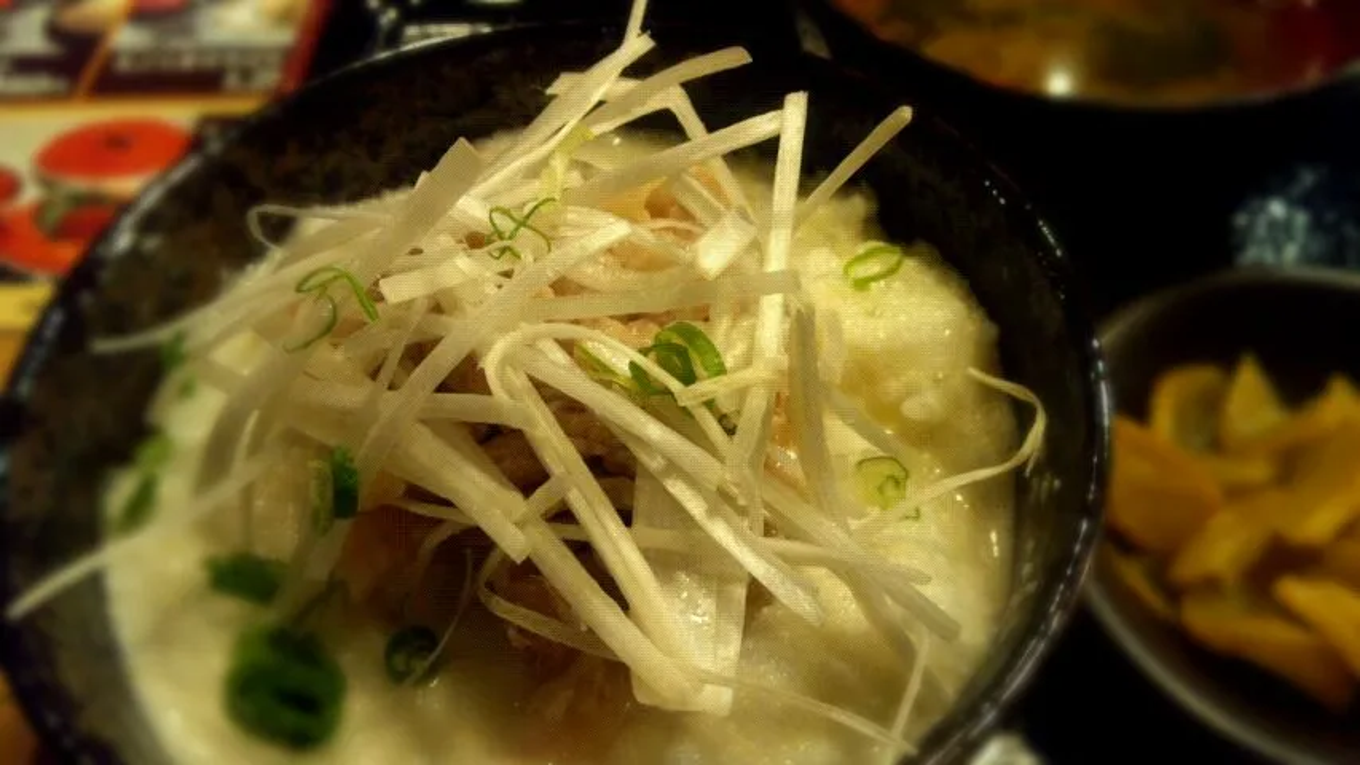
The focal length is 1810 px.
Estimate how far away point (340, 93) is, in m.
0.22
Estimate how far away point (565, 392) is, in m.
0.18
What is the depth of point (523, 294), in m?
0.18
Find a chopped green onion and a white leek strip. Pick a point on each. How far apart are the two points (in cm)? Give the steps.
Chopped green onion: at (284, 687), depth ≈ 18.1 cm
White leek strip: at (769, 313), depth ≈ 18.5 cm
Offset in the image plane ≈ 6.1 cm
Depth offset = 18.5 - 18.1 = 0.4 cm
Distance = sqrt(offset in the image plane^2 + depth offset^2) = sqrt(6.1^2 + 0.4^2) = 6.1 cm
